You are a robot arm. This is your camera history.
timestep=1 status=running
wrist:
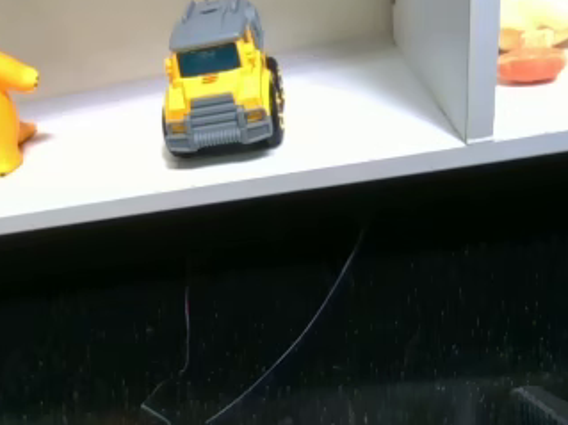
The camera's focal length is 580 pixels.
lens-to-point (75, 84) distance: 47.0 centimetres.
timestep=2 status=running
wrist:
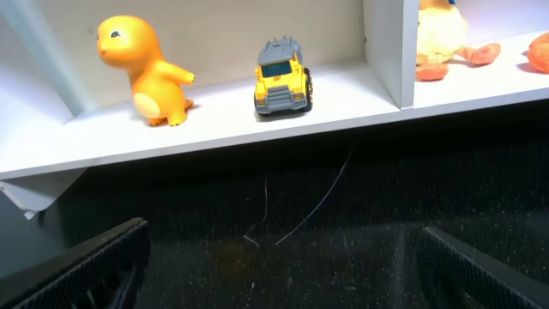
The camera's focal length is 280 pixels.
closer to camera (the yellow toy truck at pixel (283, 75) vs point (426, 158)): The yellow toy truck at pixel (283, 75).
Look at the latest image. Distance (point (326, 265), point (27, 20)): 57.4 centimetres.
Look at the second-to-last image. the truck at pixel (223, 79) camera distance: 29.8 centimetres.
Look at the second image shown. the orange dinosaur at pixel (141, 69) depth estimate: 33.1 centimetres.
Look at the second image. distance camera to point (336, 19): 41.1 centimetres.
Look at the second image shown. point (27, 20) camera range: 44.2 centimetres.
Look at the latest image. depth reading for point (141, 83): 33.9 centimetres.
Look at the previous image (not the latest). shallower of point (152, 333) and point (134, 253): Point (152, 333).
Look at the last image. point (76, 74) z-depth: 50.0 centimetres.
